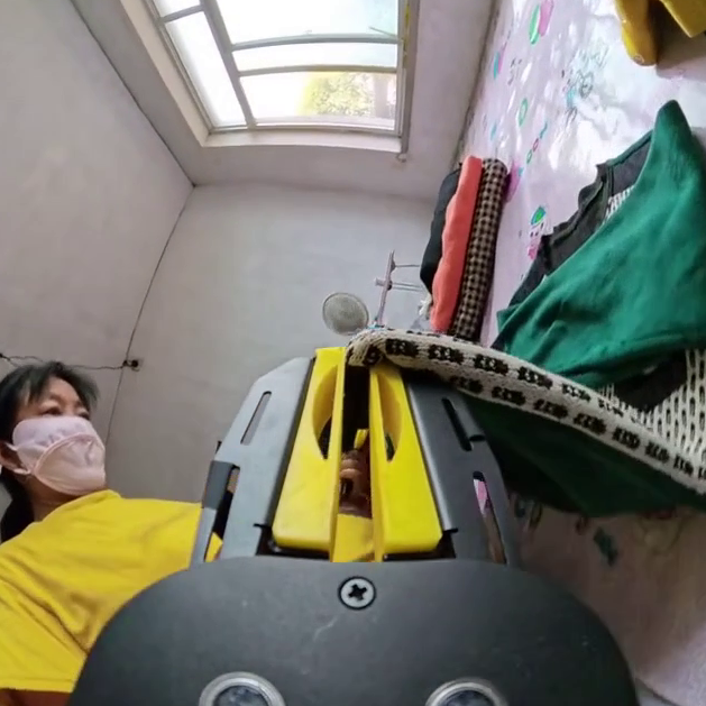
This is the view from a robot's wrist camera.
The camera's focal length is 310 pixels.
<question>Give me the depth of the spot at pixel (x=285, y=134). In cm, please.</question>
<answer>About 234.8 cm</answer>
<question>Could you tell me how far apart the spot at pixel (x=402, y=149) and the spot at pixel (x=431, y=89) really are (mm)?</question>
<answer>About 607 mm</answer>
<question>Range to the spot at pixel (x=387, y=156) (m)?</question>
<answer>About 2.309 m</answer>
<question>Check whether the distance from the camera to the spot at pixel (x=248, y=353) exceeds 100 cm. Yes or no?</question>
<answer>Yes</answer>
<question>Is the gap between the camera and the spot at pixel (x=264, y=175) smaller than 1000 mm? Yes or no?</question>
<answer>No</answer>
